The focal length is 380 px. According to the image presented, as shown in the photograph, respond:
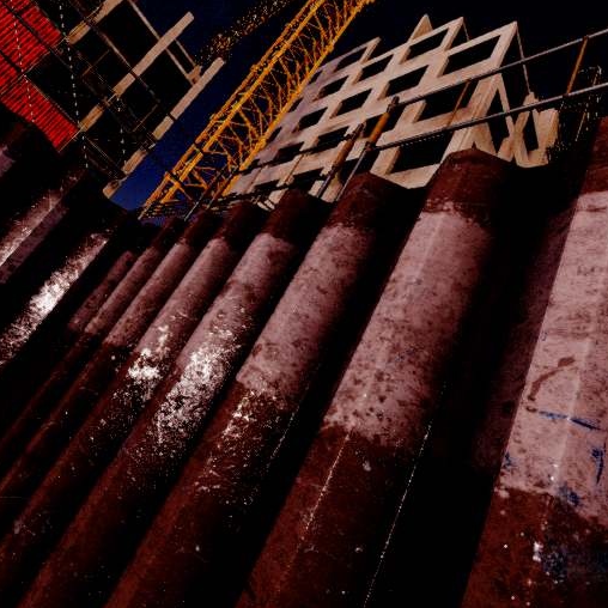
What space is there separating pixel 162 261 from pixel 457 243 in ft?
7.10

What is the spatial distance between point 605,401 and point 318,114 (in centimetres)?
3485

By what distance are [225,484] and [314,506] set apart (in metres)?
0.44

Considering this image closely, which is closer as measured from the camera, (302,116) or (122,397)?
(122,397)

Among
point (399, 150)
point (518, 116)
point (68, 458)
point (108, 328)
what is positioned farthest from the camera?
point (518, 116)

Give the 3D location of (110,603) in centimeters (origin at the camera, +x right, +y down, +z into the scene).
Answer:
(-65, 100, 119)

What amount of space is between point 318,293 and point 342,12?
3771cm

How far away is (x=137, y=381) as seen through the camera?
6.86ft

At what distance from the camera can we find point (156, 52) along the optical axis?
31.7m

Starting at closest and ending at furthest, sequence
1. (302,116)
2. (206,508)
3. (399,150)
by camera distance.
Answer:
(206,508)
(399,150)
(302,116)

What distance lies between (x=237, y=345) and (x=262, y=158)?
32332mm

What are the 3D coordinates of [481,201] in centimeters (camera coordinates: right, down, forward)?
(66, -38, 152)

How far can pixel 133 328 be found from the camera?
2.55 m

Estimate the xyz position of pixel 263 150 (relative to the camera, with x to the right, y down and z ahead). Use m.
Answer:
(-3.51, -12.87, 32.80)

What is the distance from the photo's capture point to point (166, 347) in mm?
2185

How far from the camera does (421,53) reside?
29032 mm

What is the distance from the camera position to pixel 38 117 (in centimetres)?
2425

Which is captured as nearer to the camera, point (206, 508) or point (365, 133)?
point (206, 508)

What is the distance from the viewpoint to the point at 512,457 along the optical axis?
0.87 meters

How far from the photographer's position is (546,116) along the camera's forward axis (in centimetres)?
2848

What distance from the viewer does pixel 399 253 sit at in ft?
5.05

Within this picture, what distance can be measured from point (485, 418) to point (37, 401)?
2900mm

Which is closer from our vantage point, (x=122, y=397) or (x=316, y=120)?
(x=122, y=397)
